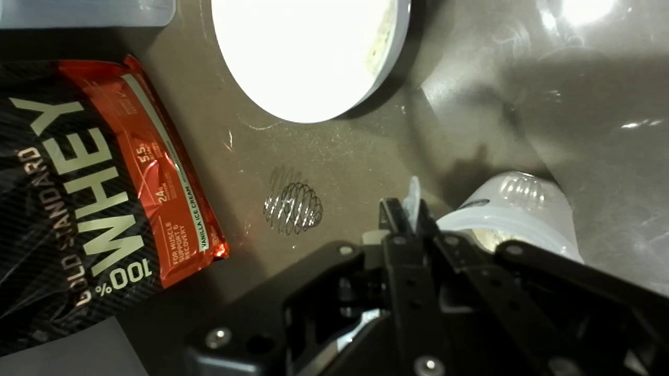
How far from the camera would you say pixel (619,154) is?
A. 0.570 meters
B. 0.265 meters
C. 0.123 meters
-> B
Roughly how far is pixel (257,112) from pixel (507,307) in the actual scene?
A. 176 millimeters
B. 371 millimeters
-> B
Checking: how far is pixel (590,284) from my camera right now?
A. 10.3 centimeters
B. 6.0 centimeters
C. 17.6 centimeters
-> A
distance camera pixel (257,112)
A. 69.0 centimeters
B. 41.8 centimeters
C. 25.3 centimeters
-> B
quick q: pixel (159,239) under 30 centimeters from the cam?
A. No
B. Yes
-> A
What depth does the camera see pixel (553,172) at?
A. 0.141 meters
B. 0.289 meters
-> B
